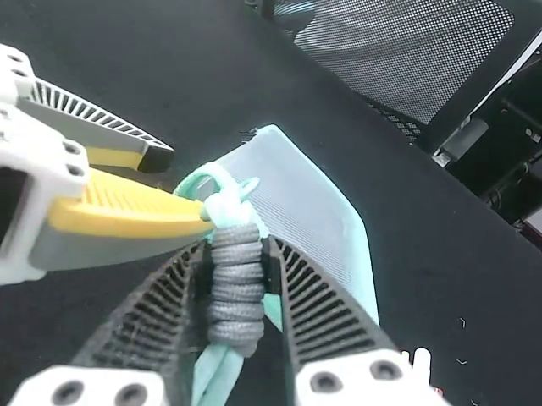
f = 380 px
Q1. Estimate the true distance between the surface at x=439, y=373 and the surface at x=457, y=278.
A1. 9.6 cm

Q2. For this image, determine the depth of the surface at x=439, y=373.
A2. 28.8 cm

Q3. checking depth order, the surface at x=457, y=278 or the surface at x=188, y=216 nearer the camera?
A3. The surface at x=188, y=216

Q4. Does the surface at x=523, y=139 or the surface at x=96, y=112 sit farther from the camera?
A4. The surface at x=523, y=139

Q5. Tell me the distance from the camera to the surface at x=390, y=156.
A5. 43.5 cm

